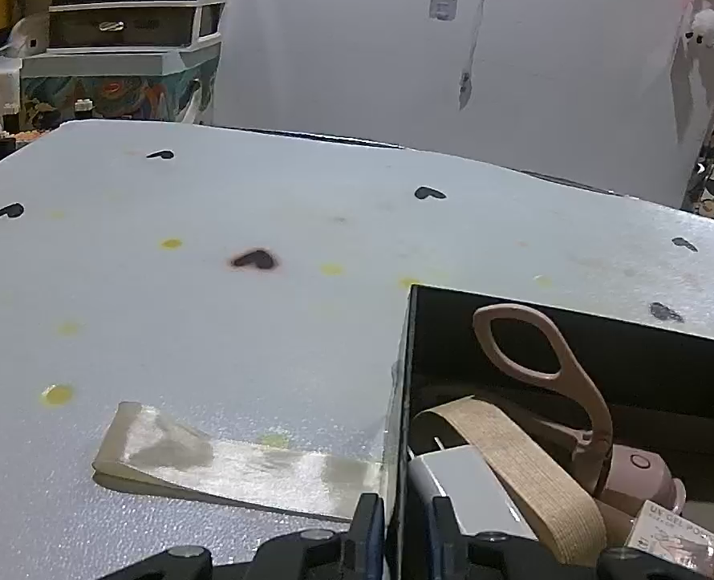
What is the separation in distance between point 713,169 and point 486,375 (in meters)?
1.291

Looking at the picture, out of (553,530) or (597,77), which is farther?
(597,77)

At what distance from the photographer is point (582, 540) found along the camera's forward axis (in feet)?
0.586

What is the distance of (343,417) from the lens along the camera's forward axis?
0.893 ft

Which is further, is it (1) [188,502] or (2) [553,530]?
(1) [188,502]

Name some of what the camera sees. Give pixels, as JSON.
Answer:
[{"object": "flat clear packet", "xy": [227, 479]}]

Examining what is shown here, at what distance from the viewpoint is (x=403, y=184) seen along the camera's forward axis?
542mm

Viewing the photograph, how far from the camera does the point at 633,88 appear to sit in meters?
1.206

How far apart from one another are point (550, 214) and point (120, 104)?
85.7 cm

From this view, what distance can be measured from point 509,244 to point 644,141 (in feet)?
3.348

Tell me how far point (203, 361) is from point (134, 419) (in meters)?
0.064

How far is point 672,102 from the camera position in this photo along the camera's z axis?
3.950 feet

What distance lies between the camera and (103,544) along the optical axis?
0.195 metres

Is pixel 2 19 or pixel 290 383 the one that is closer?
pixel 290 383

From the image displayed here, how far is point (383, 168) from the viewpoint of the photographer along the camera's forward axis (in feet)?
1.858

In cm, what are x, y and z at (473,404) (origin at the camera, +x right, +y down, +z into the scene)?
(4.5, 4.4, 22.4)

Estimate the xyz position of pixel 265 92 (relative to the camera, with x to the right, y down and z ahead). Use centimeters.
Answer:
(-21.4, -45.6, 131.7)

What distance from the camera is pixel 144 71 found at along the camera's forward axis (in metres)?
1.020
